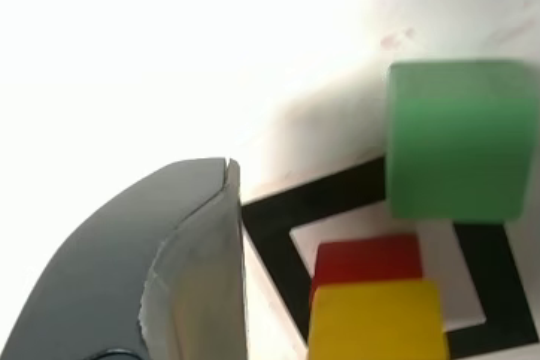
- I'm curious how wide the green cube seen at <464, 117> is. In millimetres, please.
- About 41 millimetres across.
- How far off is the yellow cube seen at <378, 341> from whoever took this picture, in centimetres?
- Roughly 17 centimetres.
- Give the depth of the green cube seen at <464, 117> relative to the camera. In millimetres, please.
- 166 millimetres.
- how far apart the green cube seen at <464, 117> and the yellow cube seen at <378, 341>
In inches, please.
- roughly 3 inches
